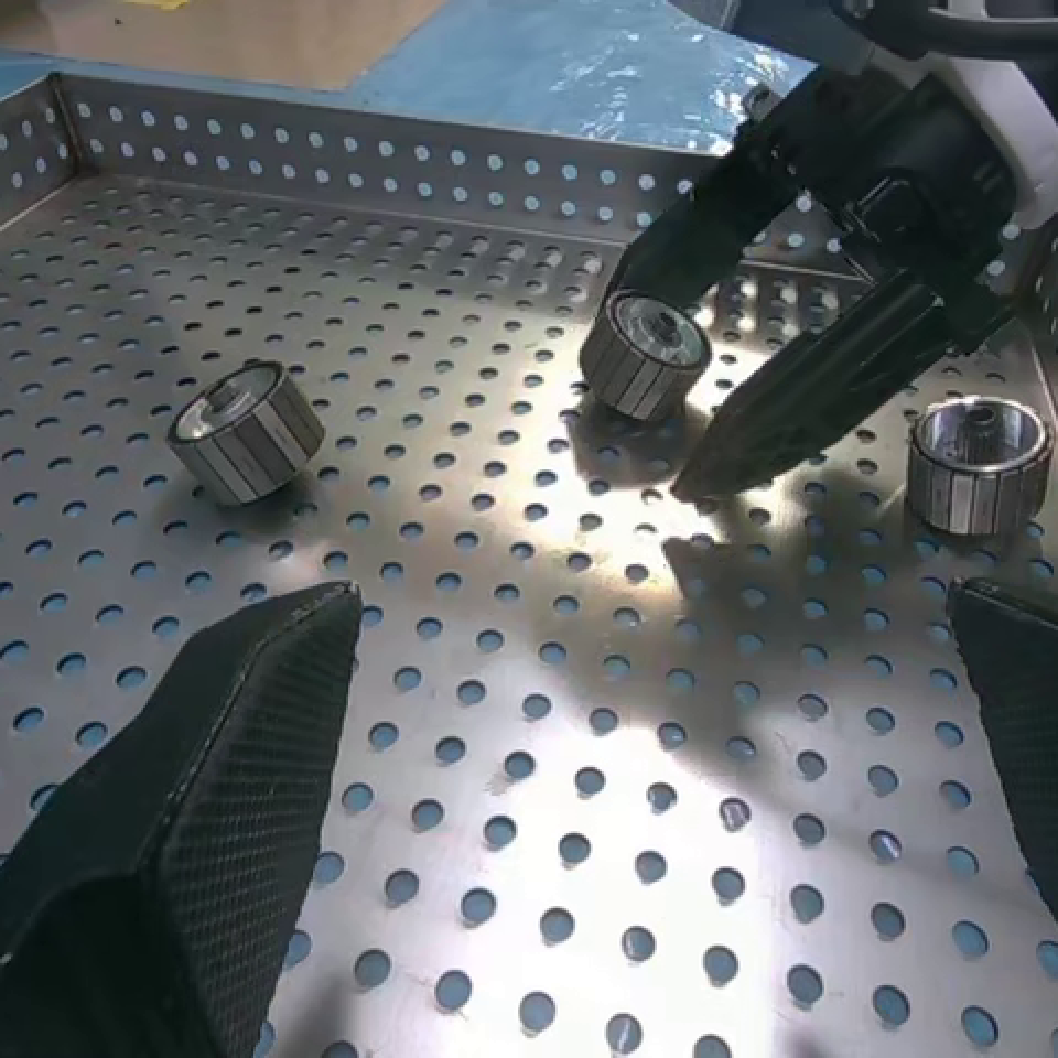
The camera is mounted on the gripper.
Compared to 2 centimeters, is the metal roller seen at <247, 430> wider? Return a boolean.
True
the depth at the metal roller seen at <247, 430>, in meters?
0.214
